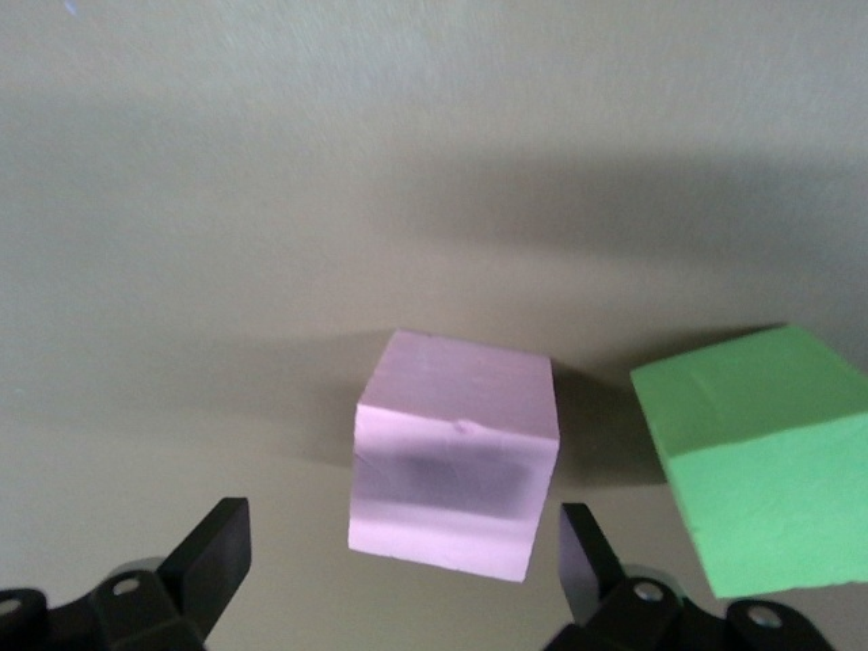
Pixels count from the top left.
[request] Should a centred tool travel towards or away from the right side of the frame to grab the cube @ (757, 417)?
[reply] towards
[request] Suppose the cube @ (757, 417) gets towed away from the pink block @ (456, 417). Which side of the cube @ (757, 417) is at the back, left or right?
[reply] left
